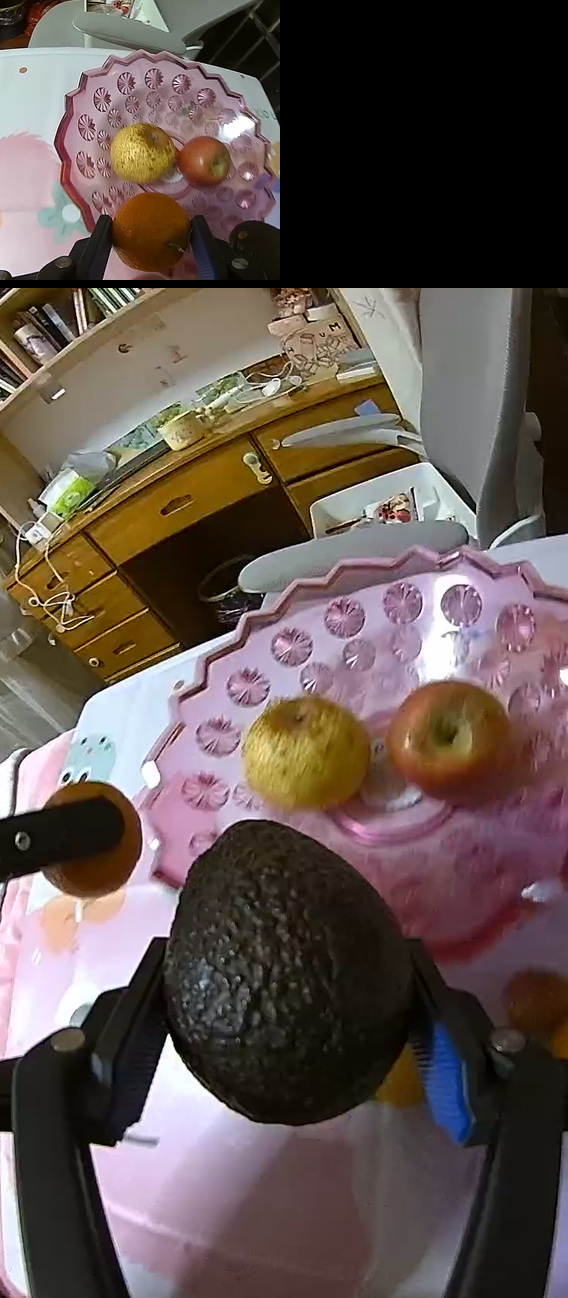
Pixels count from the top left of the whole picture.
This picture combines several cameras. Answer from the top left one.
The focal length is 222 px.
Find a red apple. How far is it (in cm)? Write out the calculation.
Position in the image: (204, 161)
Edges: (191, 140), (218, 184)
Apparent span = sqrt((218 - 191)^2 + (184 - 140)^2) = 52 px
True span ≈ 6.4 cm
Depth = focal length * true span / apparent span = 222 * 6.4 / 52 = 27.3 cm
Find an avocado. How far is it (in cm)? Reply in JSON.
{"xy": [268, 245], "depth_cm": 12.8}
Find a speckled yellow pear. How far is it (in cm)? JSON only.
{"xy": [142, 152], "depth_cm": 22.0}
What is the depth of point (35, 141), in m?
0.247
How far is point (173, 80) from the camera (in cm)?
29.7
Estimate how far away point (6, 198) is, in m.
0.212
